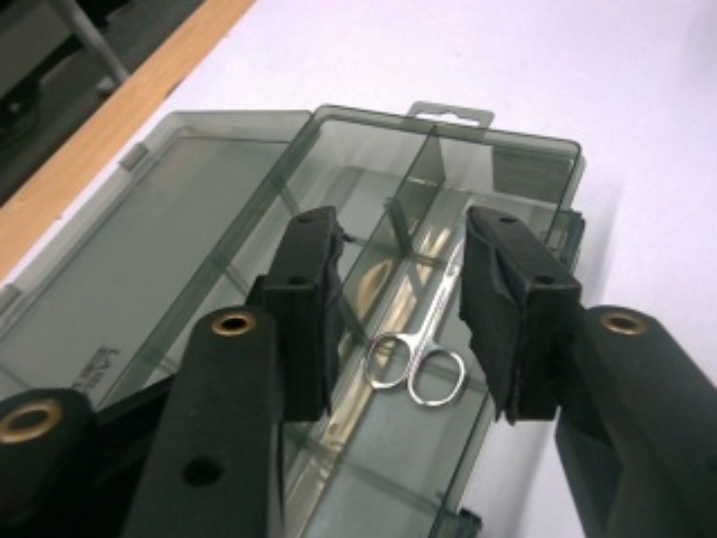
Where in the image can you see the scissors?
[415,362]

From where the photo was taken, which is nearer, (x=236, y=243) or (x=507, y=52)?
(x=236, y=243)

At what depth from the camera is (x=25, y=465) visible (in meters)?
0.05

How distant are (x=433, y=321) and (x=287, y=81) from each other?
22.1 centimetres

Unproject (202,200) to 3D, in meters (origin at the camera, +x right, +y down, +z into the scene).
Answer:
(-0.091, -0.040, 0.287)

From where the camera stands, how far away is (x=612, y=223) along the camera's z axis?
0.711ft

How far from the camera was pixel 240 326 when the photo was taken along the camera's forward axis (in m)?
0.08

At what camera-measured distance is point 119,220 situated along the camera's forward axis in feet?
0.98

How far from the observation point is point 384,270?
0.22 metres

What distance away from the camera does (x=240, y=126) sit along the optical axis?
297 millimetres

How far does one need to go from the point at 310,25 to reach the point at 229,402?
380 mm

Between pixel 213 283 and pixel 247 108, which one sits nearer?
pixel 213 283

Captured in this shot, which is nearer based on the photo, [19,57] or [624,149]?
[624,149]

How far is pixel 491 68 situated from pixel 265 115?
0.14 metres

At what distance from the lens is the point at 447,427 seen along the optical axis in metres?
0.19

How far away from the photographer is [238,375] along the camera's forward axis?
0.07 metres

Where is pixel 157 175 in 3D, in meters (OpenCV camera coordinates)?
(-0.127, -0.059, 0.310)

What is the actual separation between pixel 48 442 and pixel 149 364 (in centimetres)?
15.3
